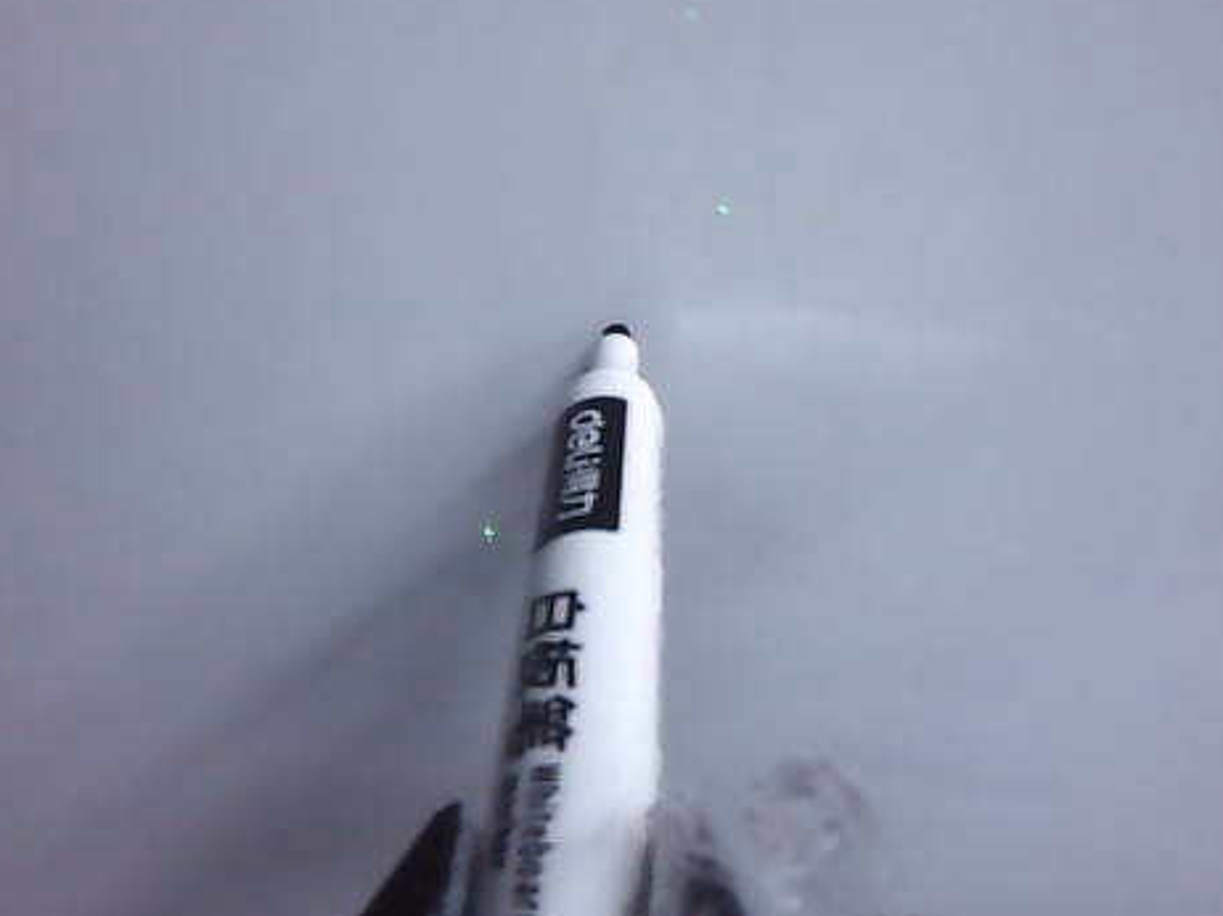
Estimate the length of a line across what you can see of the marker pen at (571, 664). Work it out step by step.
Actual size ≈ 1.3 cm
Opposite edges: (518, 656), (657, 677)
Size in pixels = √((657 − 518)² + (677 − 656)²) = 141 px
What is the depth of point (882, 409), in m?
0.169
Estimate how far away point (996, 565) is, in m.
0.165
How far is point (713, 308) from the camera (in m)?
0.174
